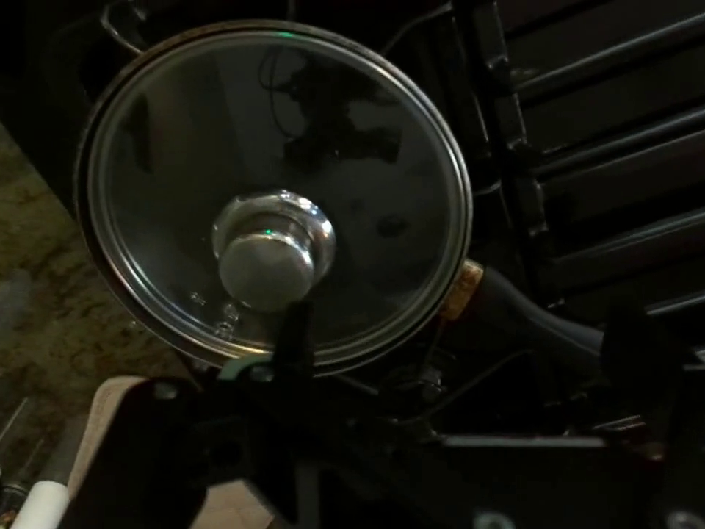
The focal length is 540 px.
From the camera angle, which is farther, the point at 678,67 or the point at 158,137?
the point at 678,67

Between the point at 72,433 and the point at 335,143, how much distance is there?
429 mm

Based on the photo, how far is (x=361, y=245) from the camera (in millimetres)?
278

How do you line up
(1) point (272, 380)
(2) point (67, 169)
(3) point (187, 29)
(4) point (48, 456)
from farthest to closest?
(4) point (48, 456)
(2) point (67, 169)
(3) point (187, 29)
(1) point (272, 380)

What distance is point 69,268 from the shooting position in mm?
413

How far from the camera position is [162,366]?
0.466 m

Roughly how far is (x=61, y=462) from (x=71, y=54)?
0.416m

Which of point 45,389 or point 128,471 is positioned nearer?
point 128,471

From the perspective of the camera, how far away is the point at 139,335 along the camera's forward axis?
448 millimetres

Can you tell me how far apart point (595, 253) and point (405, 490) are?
0.331m

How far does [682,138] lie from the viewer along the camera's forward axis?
32.6cm

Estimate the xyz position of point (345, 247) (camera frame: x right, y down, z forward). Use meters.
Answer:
(-0.004, -0.009, 0.279)

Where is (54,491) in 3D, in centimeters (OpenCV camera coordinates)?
(-30.3, 23.1, 54.9)

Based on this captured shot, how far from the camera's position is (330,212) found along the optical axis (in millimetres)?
269

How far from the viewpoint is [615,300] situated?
400 millimetres

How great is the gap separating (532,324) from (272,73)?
0.192 m

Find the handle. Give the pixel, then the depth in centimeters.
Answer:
[534,319], 30.3 centimeters

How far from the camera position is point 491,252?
0.366m
